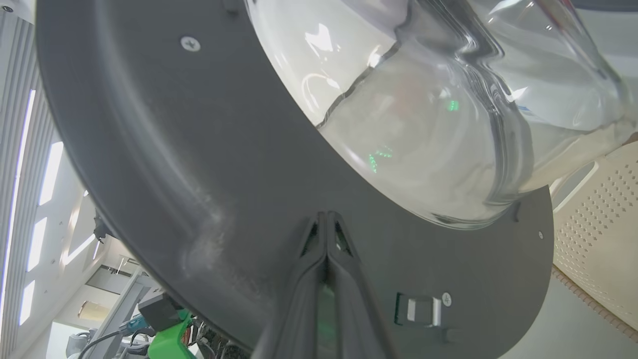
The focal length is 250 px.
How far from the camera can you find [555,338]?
406 millimetres

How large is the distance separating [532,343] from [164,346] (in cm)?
66.5

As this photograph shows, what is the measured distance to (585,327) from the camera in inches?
14.87

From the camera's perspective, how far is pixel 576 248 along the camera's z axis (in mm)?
442

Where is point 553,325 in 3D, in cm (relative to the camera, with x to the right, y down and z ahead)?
(42.5, 22.9, 41.9)

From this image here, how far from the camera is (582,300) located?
15.73 inches

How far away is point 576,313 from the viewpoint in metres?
0.399

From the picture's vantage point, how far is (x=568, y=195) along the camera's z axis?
49.8cm

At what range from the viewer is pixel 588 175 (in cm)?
47.9

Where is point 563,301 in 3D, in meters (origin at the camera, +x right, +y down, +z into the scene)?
(0.448, 0.188, 0.423)

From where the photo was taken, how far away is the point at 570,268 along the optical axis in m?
0.437
